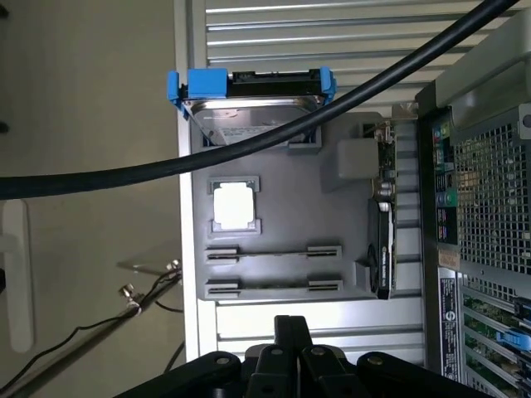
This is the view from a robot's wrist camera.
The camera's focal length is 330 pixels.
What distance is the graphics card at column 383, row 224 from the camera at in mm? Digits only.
289

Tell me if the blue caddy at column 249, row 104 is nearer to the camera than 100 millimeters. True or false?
False

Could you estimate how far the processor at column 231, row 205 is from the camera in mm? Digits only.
355

